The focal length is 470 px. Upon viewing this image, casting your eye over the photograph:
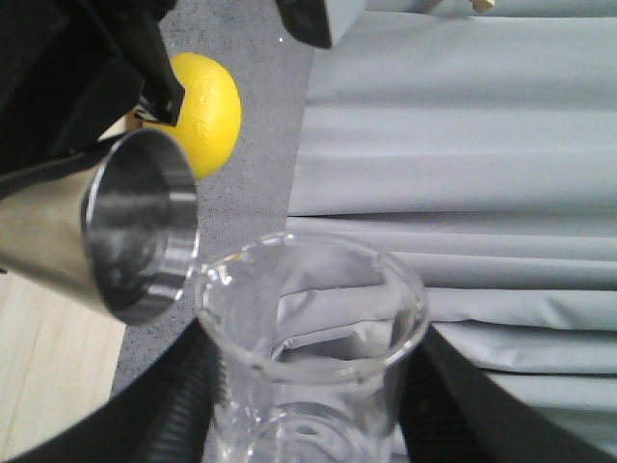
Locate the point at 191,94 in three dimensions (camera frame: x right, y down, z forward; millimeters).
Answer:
(-74, -78, 292)

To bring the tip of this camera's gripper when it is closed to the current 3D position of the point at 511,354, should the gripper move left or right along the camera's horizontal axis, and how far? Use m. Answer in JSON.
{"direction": "right", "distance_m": 0.226}

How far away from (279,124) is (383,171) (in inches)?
6.36

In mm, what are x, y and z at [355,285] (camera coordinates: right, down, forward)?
(11, 16, 117)

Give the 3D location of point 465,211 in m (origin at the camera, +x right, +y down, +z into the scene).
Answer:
(0.210, -0.013, 0.651)

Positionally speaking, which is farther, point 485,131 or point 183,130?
point 485,131

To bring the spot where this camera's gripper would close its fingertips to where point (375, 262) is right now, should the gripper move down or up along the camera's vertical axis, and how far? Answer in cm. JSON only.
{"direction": "up", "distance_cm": 2.2}

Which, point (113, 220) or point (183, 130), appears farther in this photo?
point (183, 130)

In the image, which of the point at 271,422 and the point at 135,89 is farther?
the point at 135,89

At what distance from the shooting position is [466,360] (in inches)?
3.57

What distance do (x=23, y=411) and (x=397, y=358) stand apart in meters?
0.23

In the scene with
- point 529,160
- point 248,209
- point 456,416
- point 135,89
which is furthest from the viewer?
point 529,160

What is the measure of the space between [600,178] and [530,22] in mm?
259

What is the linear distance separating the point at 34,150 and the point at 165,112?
0.277ft

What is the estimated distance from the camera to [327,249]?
11.4 cm

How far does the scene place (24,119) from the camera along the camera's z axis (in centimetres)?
12.6

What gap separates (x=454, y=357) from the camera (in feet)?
0.30

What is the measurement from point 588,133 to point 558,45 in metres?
0.13

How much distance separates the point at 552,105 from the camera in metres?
0.70

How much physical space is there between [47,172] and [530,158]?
62.0 centimetres

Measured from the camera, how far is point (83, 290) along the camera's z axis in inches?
4.03

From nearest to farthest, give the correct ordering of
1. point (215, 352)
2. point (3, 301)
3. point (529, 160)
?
point (215, 352), point (3, 301), point (529, 160)

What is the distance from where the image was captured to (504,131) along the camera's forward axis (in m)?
0.69

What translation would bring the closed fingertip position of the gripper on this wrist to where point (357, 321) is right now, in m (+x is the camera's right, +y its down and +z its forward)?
(0.011, -0.006, 0.005)

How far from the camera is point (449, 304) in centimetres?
56.6

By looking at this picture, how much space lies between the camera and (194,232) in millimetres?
137

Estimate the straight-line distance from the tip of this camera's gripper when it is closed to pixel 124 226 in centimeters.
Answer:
5.8
